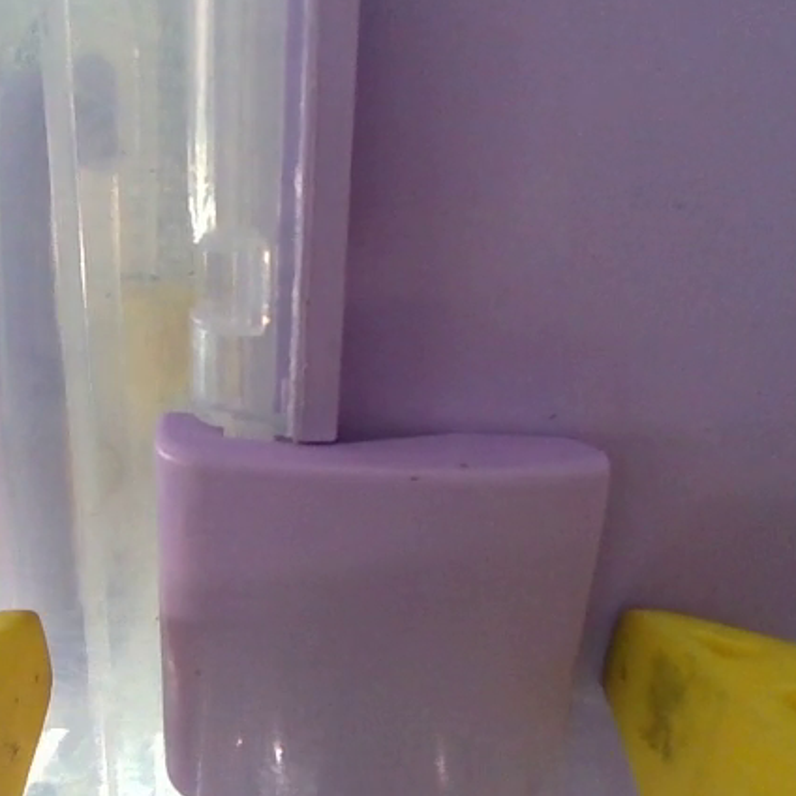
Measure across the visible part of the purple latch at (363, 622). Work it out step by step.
True size ≈ 4.5 cm
Edge pixels: (162, 610), (582, 635)
Apparent size = √((582 - 162)² + (635 - 610)²) = 421 px
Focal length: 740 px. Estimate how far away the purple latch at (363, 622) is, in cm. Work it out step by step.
Distance from the camera = focal length · true size / apparent size = 740 · 4.5 / 421 = 7.9 cm
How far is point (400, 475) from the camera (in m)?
0.073
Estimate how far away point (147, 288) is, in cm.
8.8
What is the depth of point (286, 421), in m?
0.076
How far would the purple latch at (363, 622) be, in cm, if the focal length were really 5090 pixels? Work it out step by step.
Distance from the camera = focal length · true size / apparent size = 5090 · 4.5 / 421 = 54.4 cm
